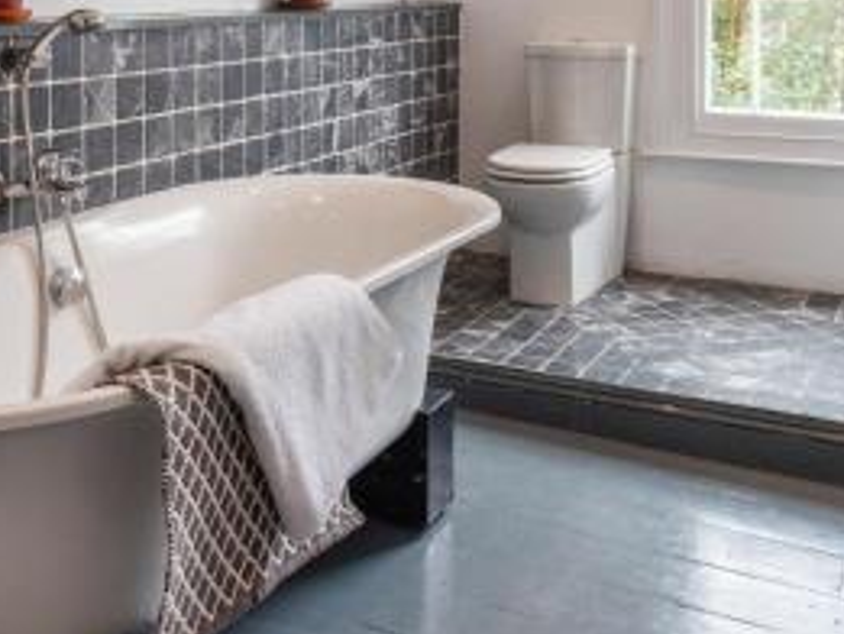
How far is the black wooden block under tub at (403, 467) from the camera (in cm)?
247.3
